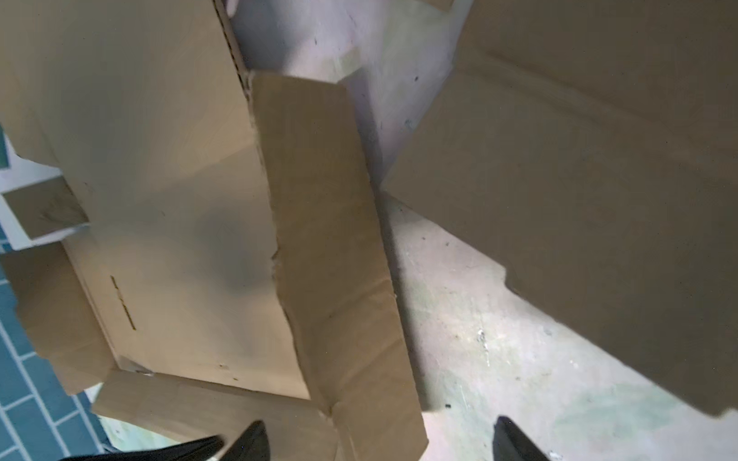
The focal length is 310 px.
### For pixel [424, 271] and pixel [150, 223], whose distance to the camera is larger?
pixel [150, 223]

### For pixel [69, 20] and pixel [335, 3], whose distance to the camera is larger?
pixel [69, 20]

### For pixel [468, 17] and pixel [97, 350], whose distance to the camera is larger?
pixel [97, 350]

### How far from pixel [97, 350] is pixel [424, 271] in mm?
about 441 mm

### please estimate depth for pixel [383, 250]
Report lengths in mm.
about 132 mm

